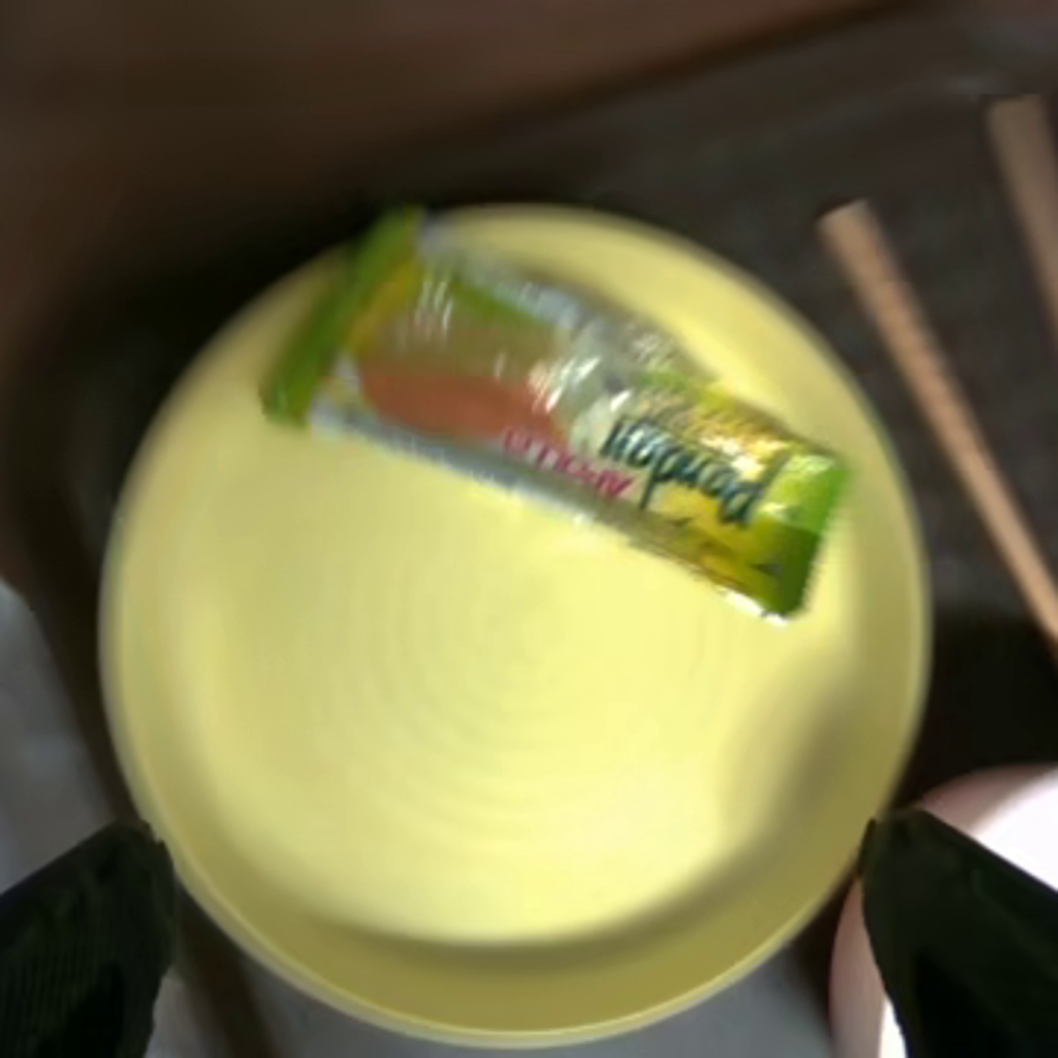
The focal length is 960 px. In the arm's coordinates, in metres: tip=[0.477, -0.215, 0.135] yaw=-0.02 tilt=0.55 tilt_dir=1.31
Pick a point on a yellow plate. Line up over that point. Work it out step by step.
Yellow plate: pixel (509, 777)
Where the gripper would land: (419, 716)
Gap right in the image ≈ 0.021 m
Gap up in the image ≈ -0.015 m
Image right, in the arm's axes = (cos(yaw), sin(yaw)) = (cos(-0.02), sin(-0.02)) = (1.000, -0.020)
Image up, in the arm's axes = (-sin(yaw), cos(yaw)) = (0.020, 1.000)
Move = gap right * image right + gap up * image up = 0.021 * (1.000, -0.020) + (-0.015) * (0.020, 1.000) = (0.021, -0.015) m
New position = tip + move = (0.477, -0.215) + (0.021, -0.015) = (0.498, -0.230) m
Distance to move = sqrt(0.021^2 + (-0.015)^2) = 0.026 m
Lined up before the move (within 0.02 m)? 0.026 >= 0.02, so no
